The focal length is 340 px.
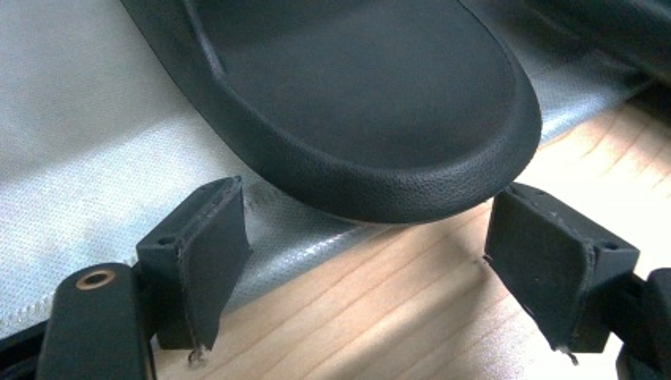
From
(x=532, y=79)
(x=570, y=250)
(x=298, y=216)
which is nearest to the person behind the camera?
(x=570, y=250)

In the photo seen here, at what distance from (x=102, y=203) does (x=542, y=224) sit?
13.0 cm

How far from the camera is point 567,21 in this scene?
12.9 centimetres

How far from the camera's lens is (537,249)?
7.3 cm

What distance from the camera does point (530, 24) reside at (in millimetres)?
151

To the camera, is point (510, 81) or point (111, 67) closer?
point (510, 81)

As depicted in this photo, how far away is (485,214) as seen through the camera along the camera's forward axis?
114 mm

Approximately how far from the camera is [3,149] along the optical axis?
0.128 m

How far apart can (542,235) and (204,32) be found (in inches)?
4.19

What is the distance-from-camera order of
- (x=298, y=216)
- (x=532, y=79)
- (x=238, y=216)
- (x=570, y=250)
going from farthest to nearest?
(x=532, y=79) > (x=298, y=216) > (x=238, y=216) > (x=570, y=250)

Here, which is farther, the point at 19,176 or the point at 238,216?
the point at 19,176

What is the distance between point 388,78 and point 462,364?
0.081 meters

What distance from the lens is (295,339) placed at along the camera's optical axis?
96mm

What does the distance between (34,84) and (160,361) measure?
0.138 metres

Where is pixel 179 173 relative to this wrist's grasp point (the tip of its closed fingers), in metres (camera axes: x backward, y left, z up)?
(-0.008, 0.065, 0.013)

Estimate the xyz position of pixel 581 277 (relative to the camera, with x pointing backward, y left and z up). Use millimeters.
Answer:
(-63, -45, -16)

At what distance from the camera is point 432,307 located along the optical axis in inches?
3.93

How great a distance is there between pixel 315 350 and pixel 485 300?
0.051m

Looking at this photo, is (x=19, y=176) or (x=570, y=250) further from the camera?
(x=19, y=176)

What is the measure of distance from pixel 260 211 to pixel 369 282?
4.1cm

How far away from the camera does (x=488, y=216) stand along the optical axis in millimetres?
114

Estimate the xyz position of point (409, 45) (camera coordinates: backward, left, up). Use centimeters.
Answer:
(-10.4, -2.2, 4.4)

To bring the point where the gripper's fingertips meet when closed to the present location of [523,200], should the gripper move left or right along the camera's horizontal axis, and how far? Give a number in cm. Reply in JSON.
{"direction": "right", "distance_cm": 3.3}

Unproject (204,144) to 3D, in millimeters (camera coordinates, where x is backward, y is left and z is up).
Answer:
(-128, 49, 17)

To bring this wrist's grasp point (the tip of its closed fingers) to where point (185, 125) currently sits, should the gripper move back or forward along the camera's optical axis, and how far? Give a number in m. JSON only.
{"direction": "forward", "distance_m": 0.019}

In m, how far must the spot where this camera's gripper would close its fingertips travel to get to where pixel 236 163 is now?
0.049

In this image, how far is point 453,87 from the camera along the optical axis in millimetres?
94
